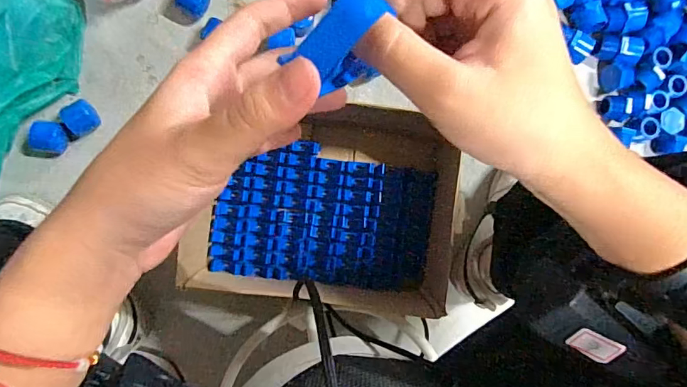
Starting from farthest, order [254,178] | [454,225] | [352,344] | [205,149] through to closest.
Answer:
[254,178] → [454,225] → [352,344] → [205,149]

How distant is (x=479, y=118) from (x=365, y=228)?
445 mm

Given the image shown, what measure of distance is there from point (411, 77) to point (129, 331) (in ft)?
1.618

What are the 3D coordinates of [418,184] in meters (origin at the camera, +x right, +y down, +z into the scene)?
(0.097, -0.012, 0.585)

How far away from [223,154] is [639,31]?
0.686m

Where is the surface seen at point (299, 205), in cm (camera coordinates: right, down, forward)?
(-5.8, 1.6, 59.8)

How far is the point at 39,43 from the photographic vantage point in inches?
21.68

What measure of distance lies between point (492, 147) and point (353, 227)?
0.439m

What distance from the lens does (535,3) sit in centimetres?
15.8

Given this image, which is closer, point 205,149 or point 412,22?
point 205,149

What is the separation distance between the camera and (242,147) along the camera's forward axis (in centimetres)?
14.4

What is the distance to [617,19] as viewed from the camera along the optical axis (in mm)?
622

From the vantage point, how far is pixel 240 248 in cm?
56.9

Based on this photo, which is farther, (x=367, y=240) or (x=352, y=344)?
(x=367, y=240)

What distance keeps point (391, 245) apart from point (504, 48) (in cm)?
45.2

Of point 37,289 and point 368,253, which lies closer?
point 37,289

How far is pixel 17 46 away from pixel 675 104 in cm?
86.3

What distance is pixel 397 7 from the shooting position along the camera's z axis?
17.3cm

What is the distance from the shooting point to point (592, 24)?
622 mm

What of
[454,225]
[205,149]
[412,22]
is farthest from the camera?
[454,225]

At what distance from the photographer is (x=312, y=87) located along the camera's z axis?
0.447 ft

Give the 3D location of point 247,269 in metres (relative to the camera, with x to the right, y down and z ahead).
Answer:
(-0.121, 0.095, 0.571)

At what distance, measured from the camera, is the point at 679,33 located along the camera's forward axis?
63.1 cm
